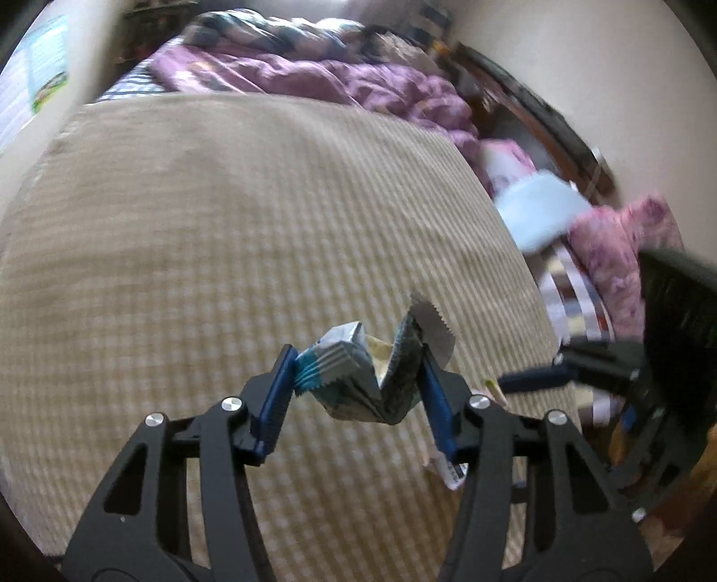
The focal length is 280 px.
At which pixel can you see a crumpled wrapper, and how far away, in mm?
[359, 381], 97 mm

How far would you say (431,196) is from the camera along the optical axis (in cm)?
27.1

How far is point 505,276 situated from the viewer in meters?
0.26

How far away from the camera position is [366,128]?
294mm

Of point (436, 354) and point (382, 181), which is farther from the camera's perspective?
point (382, 181)

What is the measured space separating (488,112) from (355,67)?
884mm

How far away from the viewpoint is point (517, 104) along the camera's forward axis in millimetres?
1156

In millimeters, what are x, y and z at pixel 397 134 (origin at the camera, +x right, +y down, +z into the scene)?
(52, -189, 318)

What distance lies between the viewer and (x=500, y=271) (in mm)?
257

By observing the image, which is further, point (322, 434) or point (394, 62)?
point (394, 62)

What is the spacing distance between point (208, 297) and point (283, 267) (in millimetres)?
50

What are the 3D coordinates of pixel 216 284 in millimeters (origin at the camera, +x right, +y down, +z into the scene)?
(-81, 2, 143)

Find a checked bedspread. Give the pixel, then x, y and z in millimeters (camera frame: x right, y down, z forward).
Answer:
[224,224], at (-87, -37, 163)

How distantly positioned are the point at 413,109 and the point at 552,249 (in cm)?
78.5

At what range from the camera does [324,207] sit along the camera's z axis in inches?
8.02

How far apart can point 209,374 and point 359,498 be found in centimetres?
10.3

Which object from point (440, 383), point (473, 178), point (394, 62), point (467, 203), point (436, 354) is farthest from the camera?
point (394, 62)

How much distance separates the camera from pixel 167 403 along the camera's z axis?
4.01 inches

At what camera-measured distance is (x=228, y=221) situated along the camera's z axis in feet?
0.54
